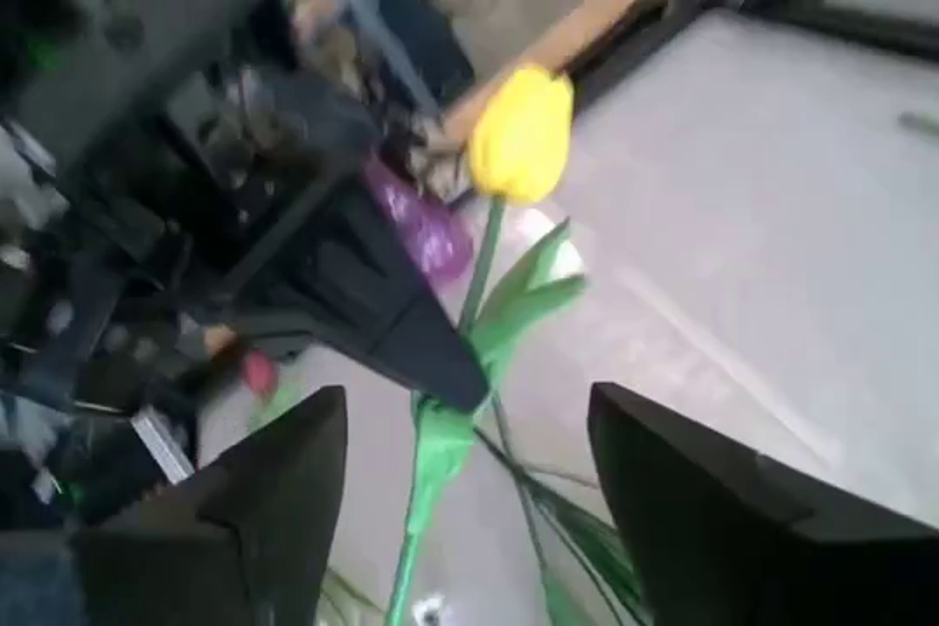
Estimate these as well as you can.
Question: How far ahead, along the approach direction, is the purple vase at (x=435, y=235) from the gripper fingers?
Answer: 16.3 inches

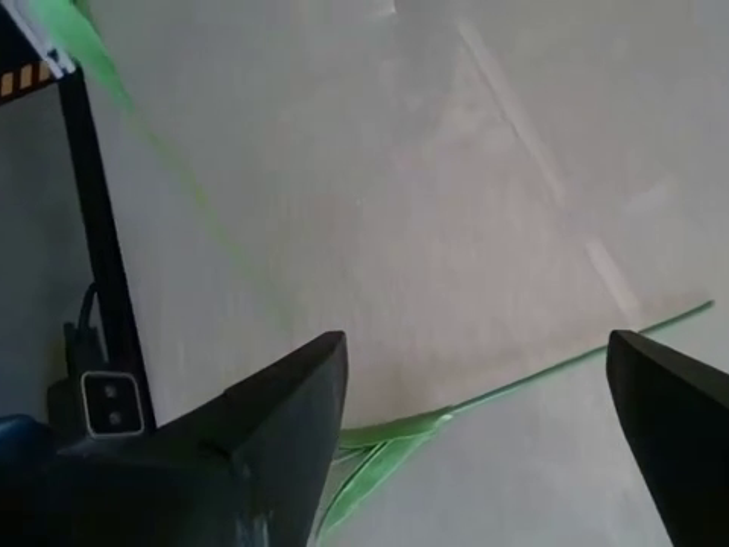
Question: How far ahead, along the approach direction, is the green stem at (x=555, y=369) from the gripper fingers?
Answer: 7.0 inches

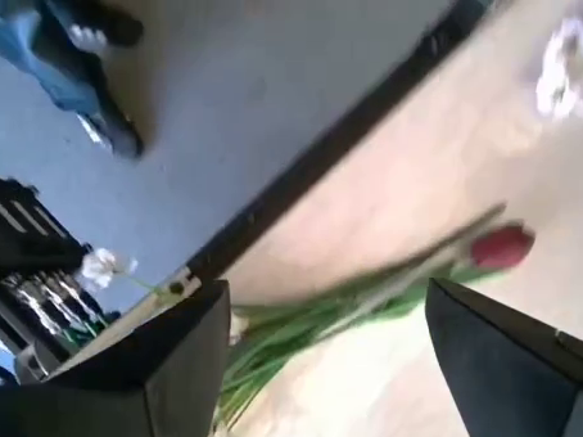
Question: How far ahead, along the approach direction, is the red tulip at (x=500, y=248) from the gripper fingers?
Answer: 7.6 inches

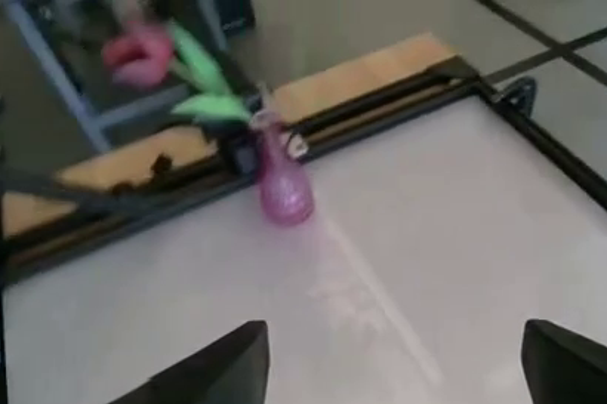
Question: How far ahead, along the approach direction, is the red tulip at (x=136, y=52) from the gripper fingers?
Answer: 12.0 inches

